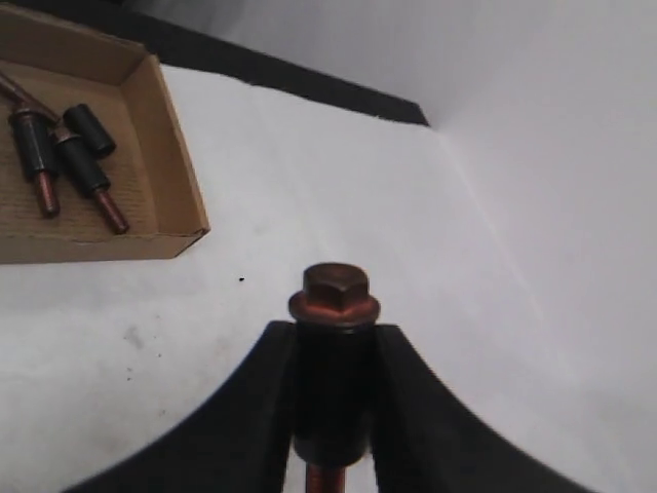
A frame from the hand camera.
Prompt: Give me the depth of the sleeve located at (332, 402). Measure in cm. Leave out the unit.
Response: 10.8

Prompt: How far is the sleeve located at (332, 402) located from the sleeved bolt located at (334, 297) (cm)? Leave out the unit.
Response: 2.3

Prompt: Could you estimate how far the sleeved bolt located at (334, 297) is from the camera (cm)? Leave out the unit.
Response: 10.6

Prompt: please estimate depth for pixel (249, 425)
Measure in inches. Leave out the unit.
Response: 2.9

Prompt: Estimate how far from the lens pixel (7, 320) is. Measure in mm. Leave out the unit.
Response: 253

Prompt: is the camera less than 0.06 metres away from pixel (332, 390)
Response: no

